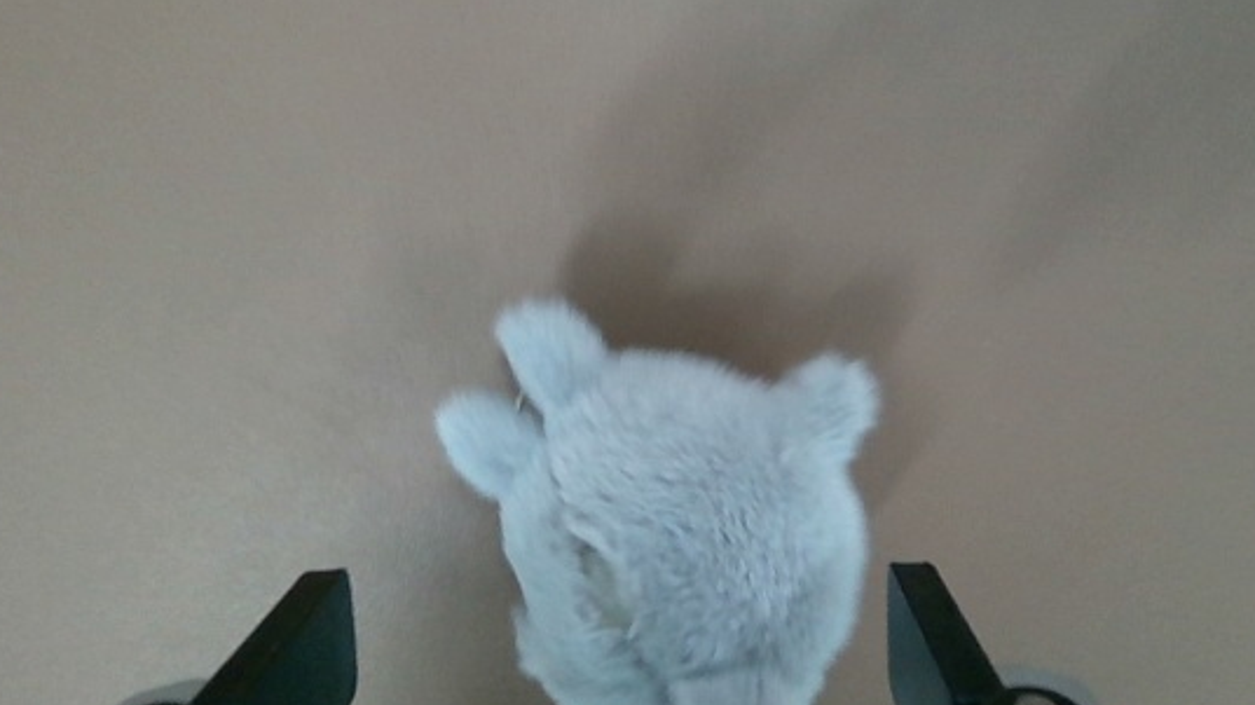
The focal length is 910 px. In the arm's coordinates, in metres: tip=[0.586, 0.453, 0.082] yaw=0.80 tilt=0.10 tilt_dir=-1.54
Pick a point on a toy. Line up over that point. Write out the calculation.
Toy: pixel (682, 556)
Going straight down, the gripper lands at: (622, 580)
Offset right in the image ≈ 0.011 m
Offset up in the image ≈ 0.005 m
Image right, in the arm's axes = (cos(yaw), sin(yaw)) = (cos(0.80), sin(0.80)) = (0.697, 0.717)
Image up, in the arm's axes = (-sin(yaw), cos(yaw)) = (-0.717, 0.697)
Move = offset right × image right + offset up × image up = 0.011 × (0.697, 0.717) + 0.005 × (-0.717, 0.697) = (0.004, 0.011) m
Goal = tip + move = (0.586, 0.453) + (0.004, 0.011) = (0.590, 0.464) m
Distance to move = √(0.004² + 0.011²) = 0.012 m
Already lined up (within 0.02 m)? 0.012 < 0.02, so yes
